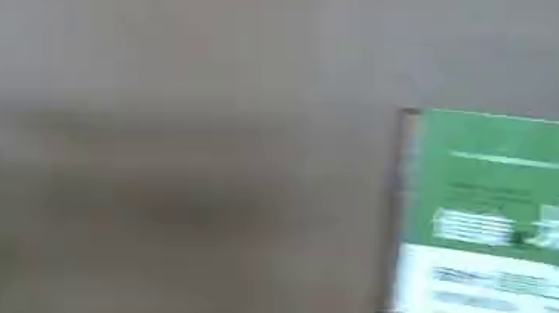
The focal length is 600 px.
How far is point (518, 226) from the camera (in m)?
0.470
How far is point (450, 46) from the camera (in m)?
0.514
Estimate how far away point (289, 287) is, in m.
0.545
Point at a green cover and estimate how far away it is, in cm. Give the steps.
Location: (510, 186)
Edge pixels: (524, 258), (540, 121)
Size in pixels = √((540 - 524)² + (258 - 121)²) = 138 px
Real size ≈ 11.0 cm
Depth = focal length × real size / size in pixels = 600 × 11.0 / 138 = 47.8 cm
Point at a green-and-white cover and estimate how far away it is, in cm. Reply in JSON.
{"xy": [518, 289], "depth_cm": 47.2}
